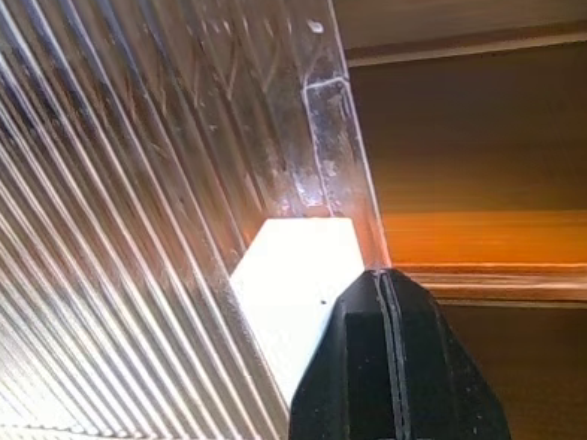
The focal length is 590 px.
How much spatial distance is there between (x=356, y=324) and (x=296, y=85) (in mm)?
47

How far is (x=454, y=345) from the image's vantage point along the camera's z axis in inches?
3.22

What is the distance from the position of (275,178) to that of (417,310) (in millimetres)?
45

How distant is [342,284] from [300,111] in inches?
1.40

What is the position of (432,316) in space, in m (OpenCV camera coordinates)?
(0.021, 0.015, 0.088)

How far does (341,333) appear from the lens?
86 millimetres

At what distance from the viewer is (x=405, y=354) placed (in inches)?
3.15

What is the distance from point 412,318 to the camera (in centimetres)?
8.8

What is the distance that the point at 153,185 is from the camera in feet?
0.480

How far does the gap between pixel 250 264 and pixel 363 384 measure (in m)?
0.064

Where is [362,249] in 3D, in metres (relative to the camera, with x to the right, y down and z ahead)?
(0.014, 0.006, 0.117)

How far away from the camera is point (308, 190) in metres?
0.118

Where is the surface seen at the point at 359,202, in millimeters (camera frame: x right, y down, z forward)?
(13, -3, 114)

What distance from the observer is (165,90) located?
12.9 cm

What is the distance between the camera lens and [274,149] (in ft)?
0.390

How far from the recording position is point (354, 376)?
0.253ft
